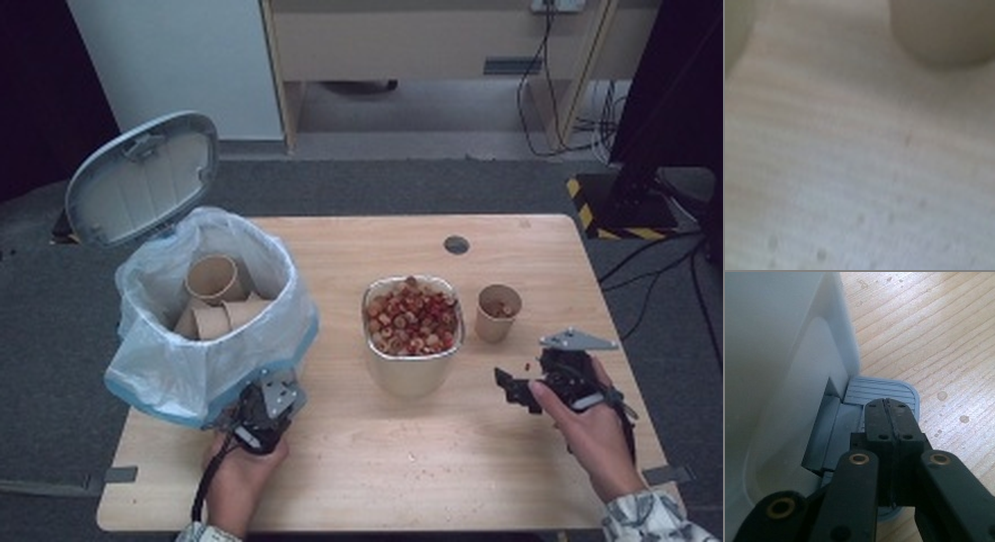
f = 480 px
What distance separates pixel (912,60) from the camera in m? -> 0.197
distance camera pixel (864,99)
Answer in m. -> 0.189
Give the depth of pixel (831,0) relative to the camera. Answer in m. -> 0.216
what depth is pixel (813,266) at
Answer in m. -> 0.159
How much distance separates the camera from pixel (835,202) in m? -> 0.169
camera to pixel (926,260) distance pls
Answer in m. -> 0.158
How far is pixel (785,209) from me, looking through this camera in m? -> 0.169
